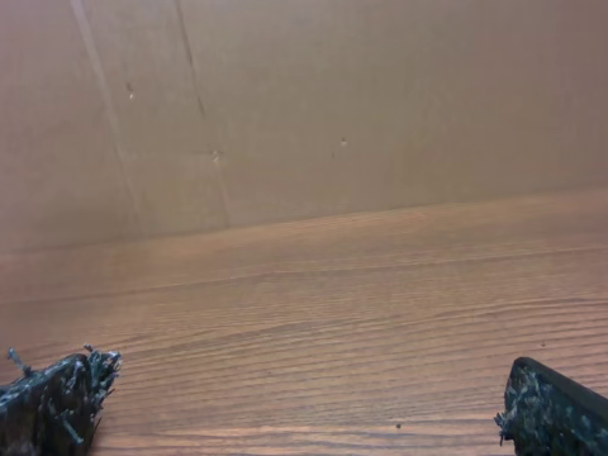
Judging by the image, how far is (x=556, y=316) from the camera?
0.362 m

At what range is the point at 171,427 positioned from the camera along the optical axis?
1.052 ft

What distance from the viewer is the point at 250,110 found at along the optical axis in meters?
0.584

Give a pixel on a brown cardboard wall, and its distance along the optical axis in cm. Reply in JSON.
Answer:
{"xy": [350, 101], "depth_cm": 56.9}

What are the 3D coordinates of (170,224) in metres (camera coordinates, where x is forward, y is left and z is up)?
(0.670, 0.217, 0.005)

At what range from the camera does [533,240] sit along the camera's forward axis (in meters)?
0.483

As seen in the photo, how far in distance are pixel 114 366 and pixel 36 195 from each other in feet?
1.359

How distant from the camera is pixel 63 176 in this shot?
2.123 feet

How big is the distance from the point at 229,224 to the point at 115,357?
11.65 inches

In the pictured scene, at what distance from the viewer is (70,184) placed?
651mm

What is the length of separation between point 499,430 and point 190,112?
52.8cm

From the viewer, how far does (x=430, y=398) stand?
12.06 inches

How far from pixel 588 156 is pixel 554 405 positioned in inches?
24.87

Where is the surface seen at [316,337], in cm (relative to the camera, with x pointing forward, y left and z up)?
(38.9, -1.1, -10.3)

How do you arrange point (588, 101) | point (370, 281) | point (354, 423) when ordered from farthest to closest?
point (588, 101)
point (370, 281)
point (354, 423)

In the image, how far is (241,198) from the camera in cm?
64.2

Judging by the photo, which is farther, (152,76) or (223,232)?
(223,232)

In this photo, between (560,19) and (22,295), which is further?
(22,295)
